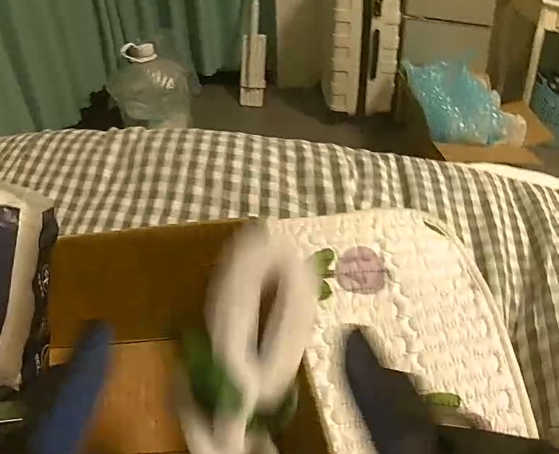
- What's the depth of the spot at pixel <102, 423> in this frame? Report lengths in meters.
- Roughly 0.24 m.
- Please identify which of the spot at pixel <334, 213> and the spot at pixel <499, 158> is nearest the camera.
- The closer one is the spot at pixel <334, 213>.
- Tell me the distance between the camera and the spot at pixel <379, 277>. Report lengths in meters.
- Maybe 0.32 m.
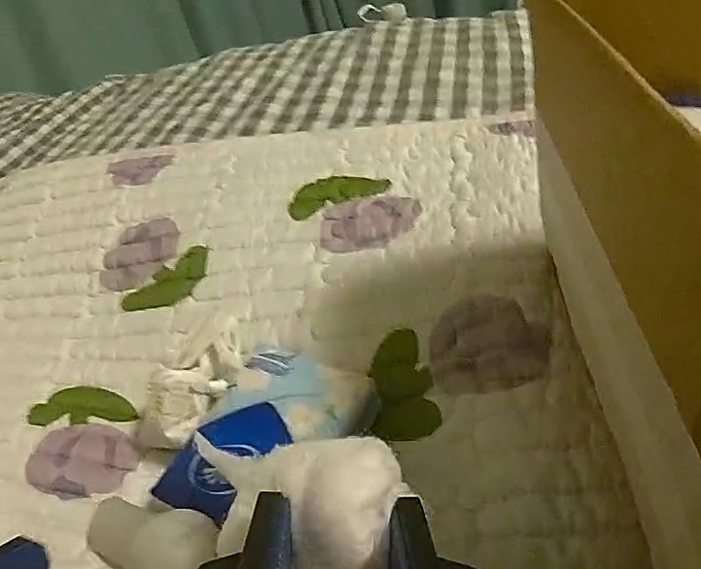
- What's the depth of the spot at pixel <659, 124> in this frame? Report lengths in meters.
- Roughly 0.09 m.
- Please identify which of the spot at pixel <297, 540> and the spot at pixel <582, 144> is nearest the camera.
- The closer one is the spot at pixel <297, 540>.
- Tell me the distance between the camera and the spot at pixel <253, 153>. Report lengths in meters.
- Maybe 0.33 m.
